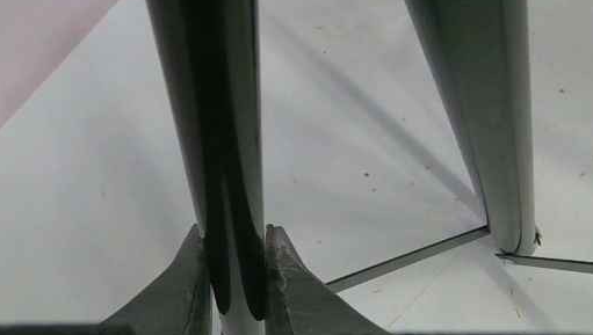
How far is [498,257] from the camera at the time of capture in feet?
0.896

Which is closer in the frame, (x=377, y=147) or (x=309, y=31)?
(x=377, y=147)

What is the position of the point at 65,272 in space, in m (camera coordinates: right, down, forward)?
(-0.193, 0.088, 0.398)

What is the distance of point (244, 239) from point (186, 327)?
0.095 ft

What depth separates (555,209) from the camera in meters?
0.271

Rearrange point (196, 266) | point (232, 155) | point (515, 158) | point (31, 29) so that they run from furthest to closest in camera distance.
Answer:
point (31, 29) > point (515, 158) > point (196, 266) > point (232, 155)

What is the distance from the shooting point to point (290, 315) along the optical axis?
0.081m

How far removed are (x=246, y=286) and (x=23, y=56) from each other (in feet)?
1.557

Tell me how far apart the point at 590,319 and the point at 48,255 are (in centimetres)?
39.1

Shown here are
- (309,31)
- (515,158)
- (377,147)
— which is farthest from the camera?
(309,31)

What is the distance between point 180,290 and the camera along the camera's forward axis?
0.092 m

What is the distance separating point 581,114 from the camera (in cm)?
28.2

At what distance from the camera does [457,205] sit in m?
0.291

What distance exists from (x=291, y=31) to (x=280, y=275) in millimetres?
309

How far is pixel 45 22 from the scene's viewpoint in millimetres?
472

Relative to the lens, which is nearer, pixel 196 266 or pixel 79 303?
pixel 196 266

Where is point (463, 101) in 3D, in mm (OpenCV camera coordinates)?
(36, -14, 112)

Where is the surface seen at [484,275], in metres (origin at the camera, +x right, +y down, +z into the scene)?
(0.099, 0.057, 0.273)

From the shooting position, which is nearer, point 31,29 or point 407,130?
point 407,130

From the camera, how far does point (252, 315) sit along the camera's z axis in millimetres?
121

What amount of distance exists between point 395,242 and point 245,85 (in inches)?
9.47

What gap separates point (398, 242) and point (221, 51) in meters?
0.248

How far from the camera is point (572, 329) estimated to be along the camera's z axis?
0.250 meters
